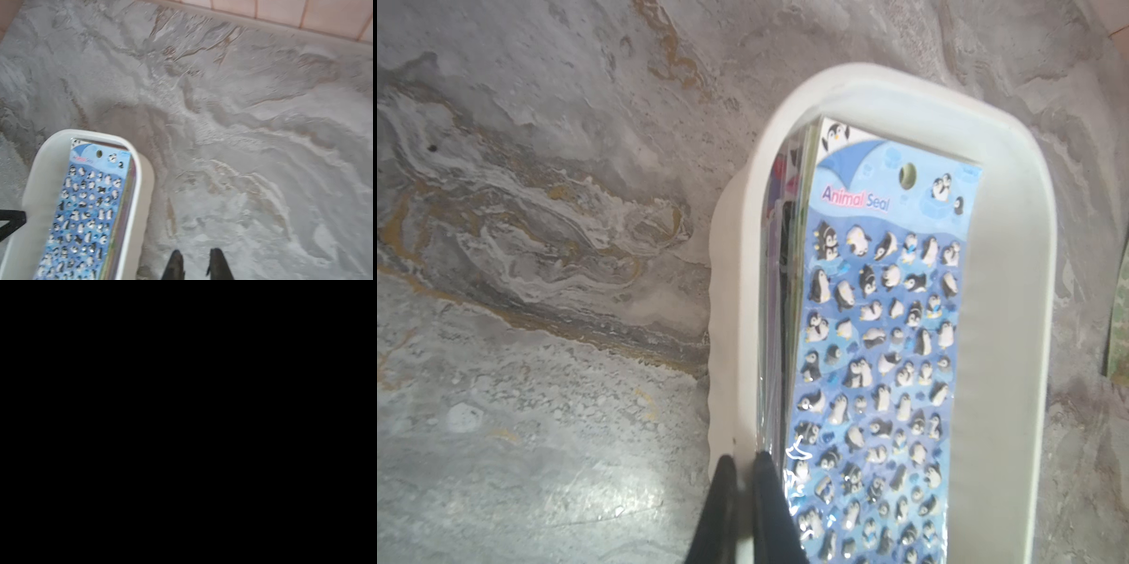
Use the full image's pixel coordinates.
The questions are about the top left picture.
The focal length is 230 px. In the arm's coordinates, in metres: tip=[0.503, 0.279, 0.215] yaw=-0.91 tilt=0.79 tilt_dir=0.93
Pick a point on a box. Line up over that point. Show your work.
Box: at (141, 200)
Where the gripper would land: (244, 227)
Gap right in the image ≈ -0.119 m
Gap up in the image ≈ 0.029 m
Image right, in the arm's axes = (cos(yaw), sin(yaw)) = (cos(-0.91), sin(-0.91)) = (0.614, -0.790)
Image up, in the arm's axes = (-sin(yaw), cos(yaw)) = (0.790, 0.614)
Move = gap right × image right + gap up × image up = -0.119 × (0.614, -0.790) + 0.029 × (0.790, 0.614) = (-0.050, 0.112) m
New position = tip + move = (0.503, 0.279) + (-0.050, 0.112) = (0.453, 0.391) m
Distance to move = √((-0.050)² + 0.112²) = 0.123 m
Lined up before moving (within 0.02 m)? 0.123 ≥ 0.02, so no
